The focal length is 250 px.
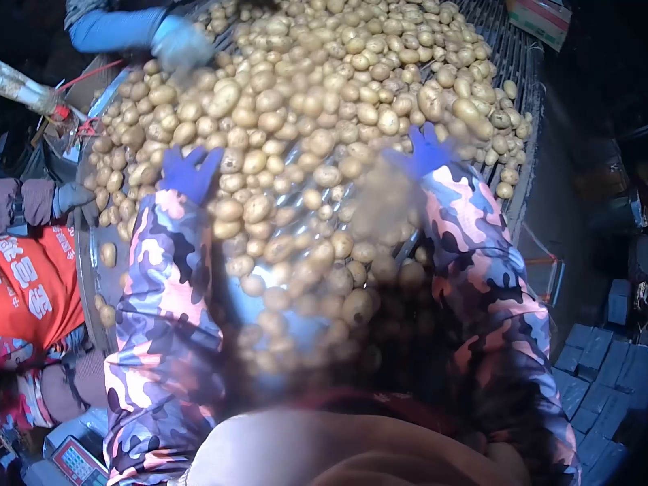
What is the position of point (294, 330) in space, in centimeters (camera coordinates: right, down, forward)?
(-5.4, 16.2, 44.2)

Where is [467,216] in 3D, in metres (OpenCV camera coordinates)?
(0.187, -0.035, 0.284)

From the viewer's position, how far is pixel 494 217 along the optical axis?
0.905ft

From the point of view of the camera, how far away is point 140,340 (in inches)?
8.38

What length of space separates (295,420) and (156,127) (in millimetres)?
511

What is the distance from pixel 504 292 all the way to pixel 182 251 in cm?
39.7

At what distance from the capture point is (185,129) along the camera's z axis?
0.362 meters

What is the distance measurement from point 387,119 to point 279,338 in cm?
44.4

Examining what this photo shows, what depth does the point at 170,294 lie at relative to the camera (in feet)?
0.809

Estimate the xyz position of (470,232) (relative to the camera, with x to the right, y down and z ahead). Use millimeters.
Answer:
(185, -14, 277)

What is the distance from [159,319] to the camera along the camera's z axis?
0.731 feet

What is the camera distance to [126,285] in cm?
25.9

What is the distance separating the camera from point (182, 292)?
25.5cm

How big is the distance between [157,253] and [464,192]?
40.2cm

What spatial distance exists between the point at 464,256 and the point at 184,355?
353mm

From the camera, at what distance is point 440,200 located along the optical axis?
0.315 m

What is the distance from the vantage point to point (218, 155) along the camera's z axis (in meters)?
0.348

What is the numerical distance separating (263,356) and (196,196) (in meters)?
0.307
